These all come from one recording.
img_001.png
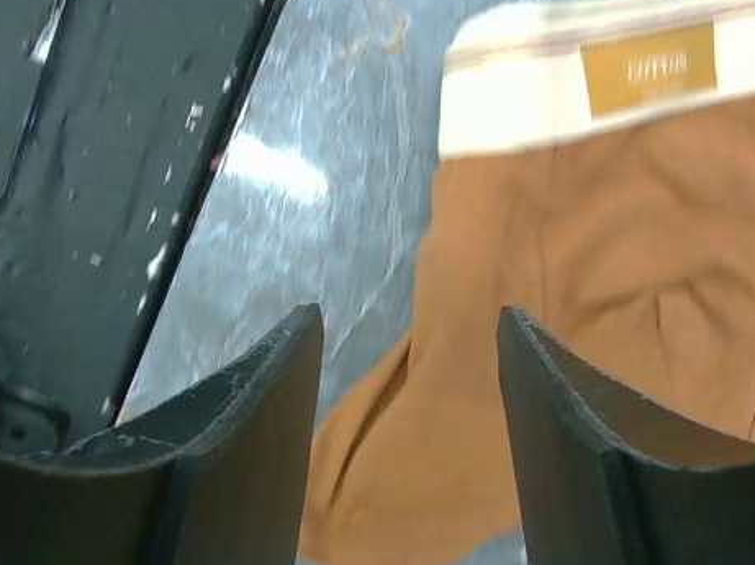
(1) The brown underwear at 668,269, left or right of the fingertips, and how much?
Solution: 0.098 metres right
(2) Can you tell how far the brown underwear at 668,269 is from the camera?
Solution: 0.242 metres
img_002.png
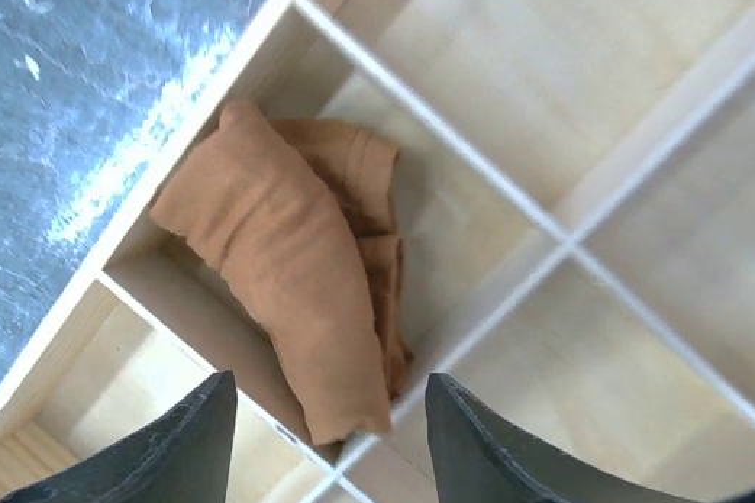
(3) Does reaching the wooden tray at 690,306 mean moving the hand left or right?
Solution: Right
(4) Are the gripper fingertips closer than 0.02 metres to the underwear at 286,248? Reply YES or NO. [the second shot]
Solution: NO
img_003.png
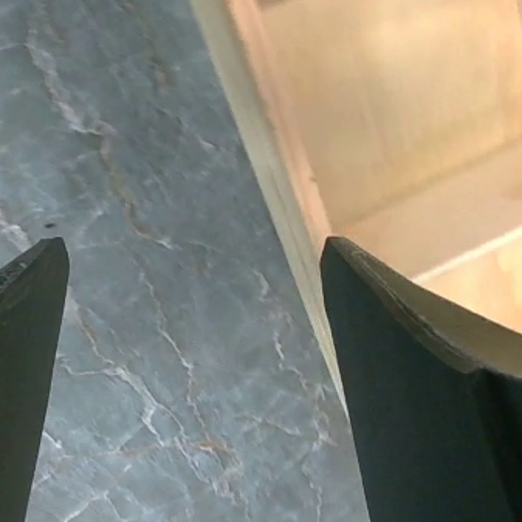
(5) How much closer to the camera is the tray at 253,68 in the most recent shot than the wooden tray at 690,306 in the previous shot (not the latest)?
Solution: 0.061 metres
